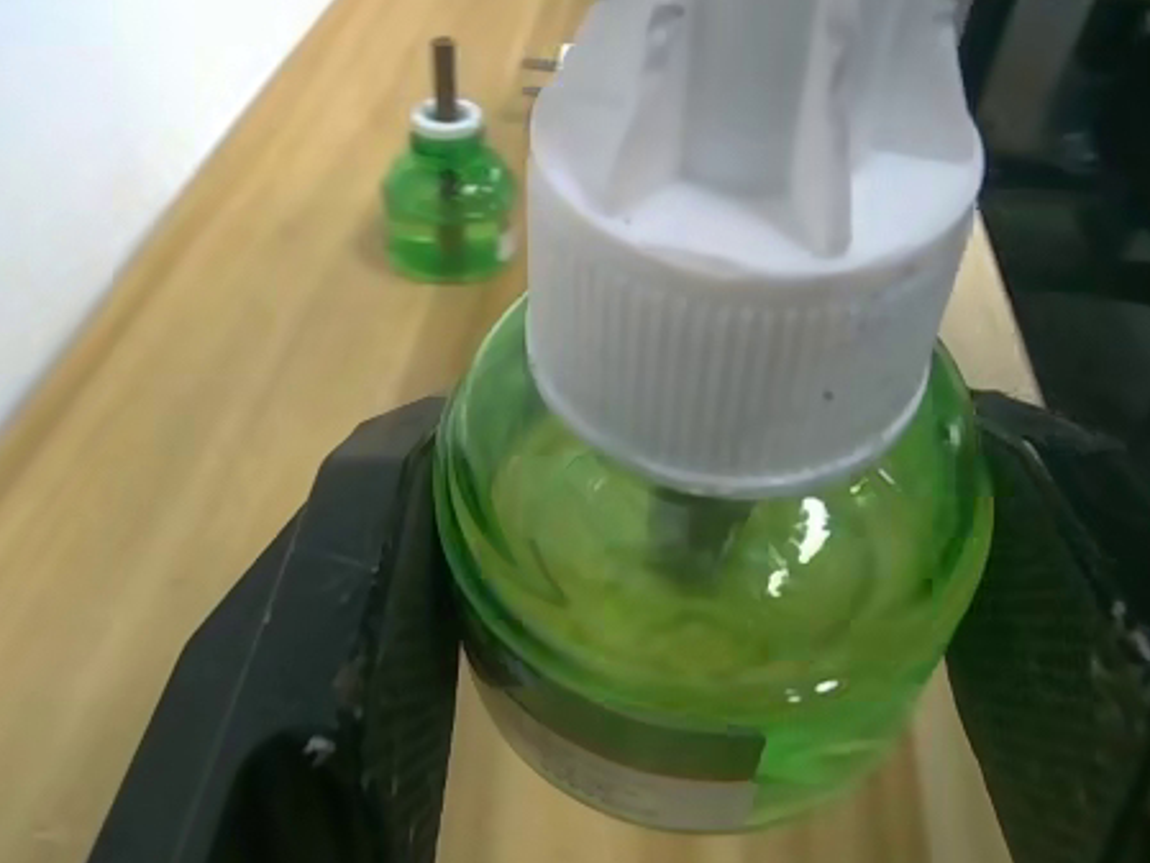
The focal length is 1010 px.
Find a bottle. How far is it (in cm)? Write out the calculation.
Position in the image: (446, 190)
Endpoints: (398, 160), (503, 160)
Size in pixels = 503 - 398 = 105 px
Real size ≈ 3.4 cm
Distance from the camera = focal length * real size / size in pixels = 1010 * 3.4 / 105 = 32.7 cm
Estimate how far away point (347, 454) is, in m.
0.077
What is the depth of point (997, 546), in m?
0.076
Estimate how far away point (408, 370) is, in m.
0.296
